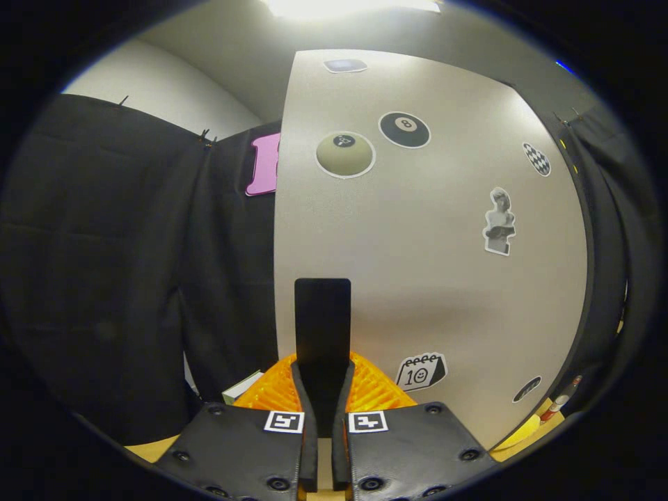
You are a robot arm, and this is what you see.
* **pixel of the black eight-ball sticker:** [404, 129]
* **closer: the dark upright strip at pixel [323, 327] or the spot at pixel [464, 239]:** The dark upright strip at pixel [323, 327].
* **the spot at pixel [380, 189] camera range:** 17 cm.
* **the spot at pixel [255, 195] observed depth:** 75 cm.
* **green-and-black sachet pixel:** Green-and-black sachet not found.
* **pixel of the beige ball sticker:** [345, 154]
